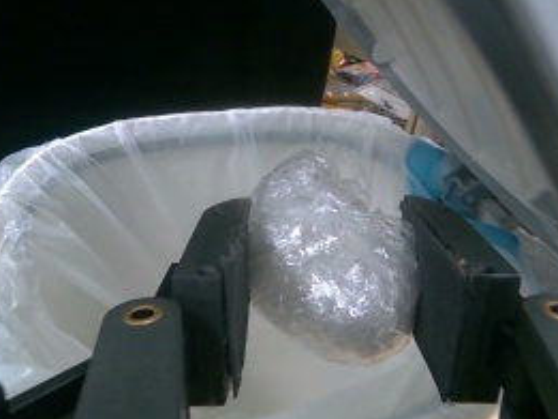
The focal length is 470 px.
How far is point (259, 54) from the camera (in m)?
1.435
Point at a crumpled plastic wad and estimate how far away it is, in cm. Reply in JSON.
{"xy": [330, 266], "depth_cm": 9.4}
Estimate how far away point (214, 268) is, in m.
0.075
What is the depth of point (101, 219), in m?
0.237
